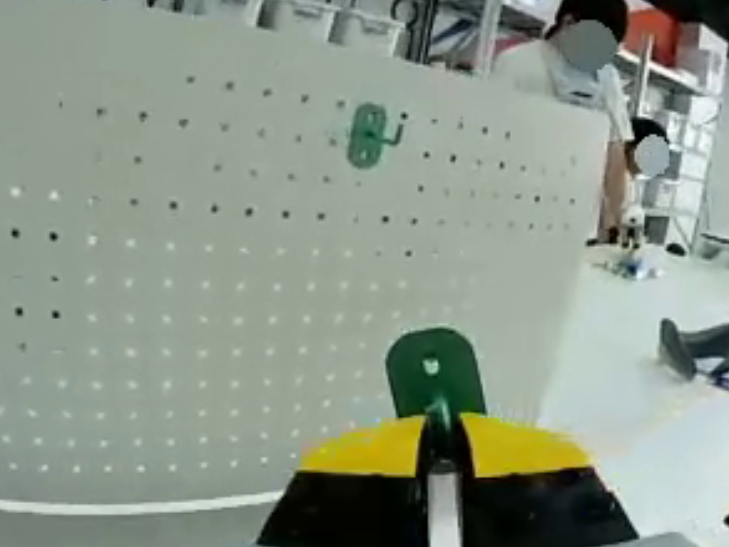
the spot at (523, 172) distance from viewpoint: 436 mm.
the spot at (100, 197) camera depth: 290 mm.
closer to camera (the spot at (725, 491) vs the spot at (620, 302)): The spot at (725, 491).
the spot at (220, 140) observed depth: 312 mm.
the spot at (58, 279) camera range: 294 mm.
